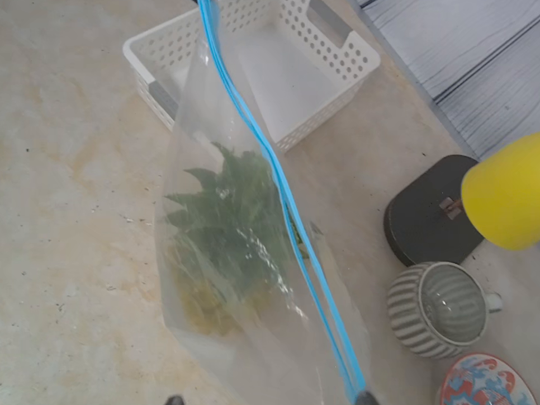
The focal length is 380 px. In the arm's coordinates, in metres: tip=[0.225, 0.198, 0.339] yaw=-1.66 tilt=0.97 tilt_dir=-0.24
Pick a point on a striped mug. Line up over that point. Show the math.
Striped mug: pixel (442, 307)
Where the gripper would land: (203, 401)
Offset right in the image ≈ 0.243 m
Offset up in the image ≈ 0.085 m
Image right, in the arm's axes = (cos(yaw), sin(yaw)) = (cos(-1.66), sin(-1.66)) = (-0.089, -0.996)
Image up, in the arm's axes = (-sin(yaw), cos(yaw)) = (0.996, -0.089)
Move = offset right · image right + offset up · image up = 0.243 · (-0.089, -0.996) + 0.085 · (0.996, -0.089) = (0.063, -0.250) m
Goal = tip + move = (0.225, 0.198) + (0.063, -0.250) = (0.288, -0.052) m
Length of the move = √(0.063² + (-0.250)²) = 0.258 m
Already lined up (within 0.02 m)? 0.258 ≥ 0.02, so no
